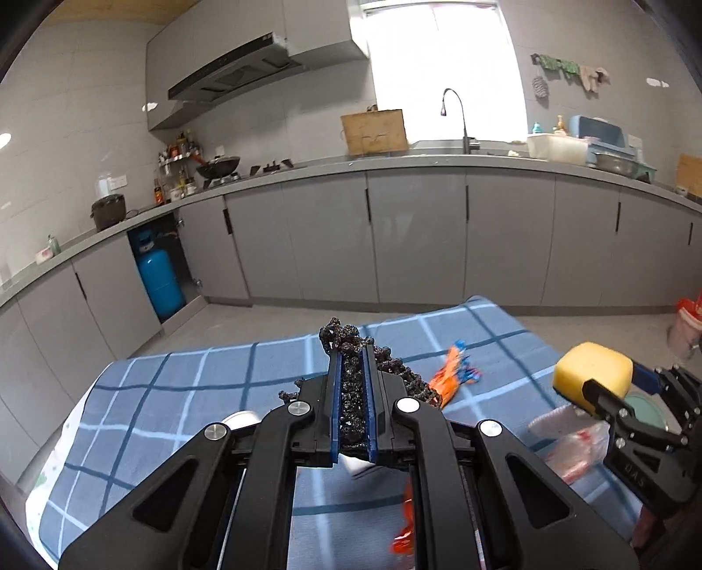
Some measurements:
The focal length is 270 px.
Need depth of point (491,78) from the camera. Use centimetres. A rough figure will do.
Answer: 111 cm
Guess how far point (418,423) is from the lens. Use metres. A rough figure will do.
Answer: 0.07 m
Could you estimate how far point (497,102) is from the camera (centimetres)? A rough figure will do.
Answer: 118 cm
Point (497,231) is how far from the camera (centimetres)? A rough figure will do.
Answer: 104 cm
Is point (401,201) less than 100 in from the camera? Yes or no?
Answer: yes
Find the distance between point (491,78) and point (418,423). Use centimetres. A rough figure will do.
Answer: 188 cm
